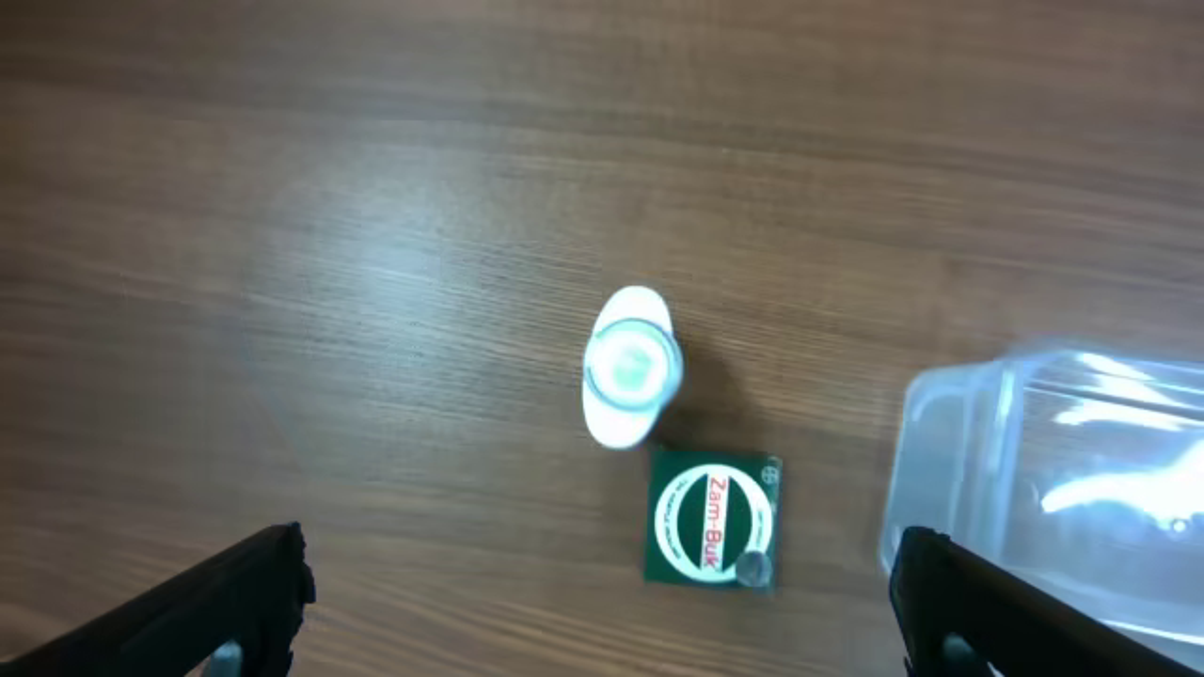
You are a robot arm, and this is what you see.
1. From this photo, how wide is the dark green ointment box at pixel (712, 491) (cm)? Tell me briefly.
Just about 6.1 cm.
